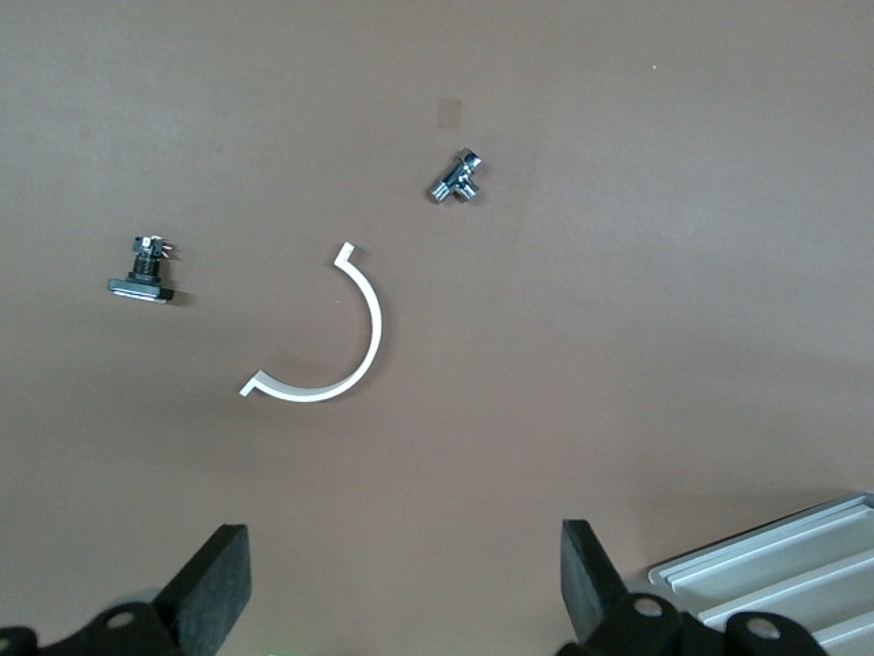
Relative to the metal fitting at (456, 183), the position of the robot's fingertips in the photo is lower.
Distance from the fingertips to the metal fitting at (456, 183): 430 mm.
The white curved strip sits 425 mm from the gripper's fingertips.
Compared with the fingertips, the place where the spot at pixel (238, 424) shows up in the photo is higher.
